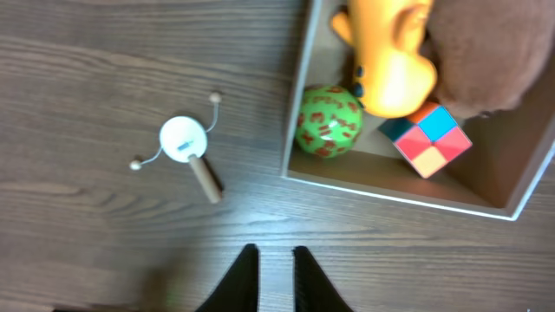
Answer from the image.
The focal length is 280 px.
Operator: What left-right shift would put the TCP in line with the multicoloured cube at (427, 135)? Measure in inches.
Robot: right by 5.1 in
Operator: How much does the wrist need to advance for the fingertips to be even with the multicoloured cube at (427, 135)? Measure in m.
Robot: ~0.159 m
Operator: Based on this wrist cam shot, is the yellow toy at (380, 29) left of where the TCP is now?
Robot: no
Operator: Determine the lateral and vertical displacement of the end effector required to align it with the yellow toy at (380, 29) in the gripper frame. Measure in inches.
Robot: right by 2.9 in / up by 2.6 in
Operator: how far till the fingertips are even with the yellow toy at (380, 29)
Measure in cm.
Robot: ~15.5 cm
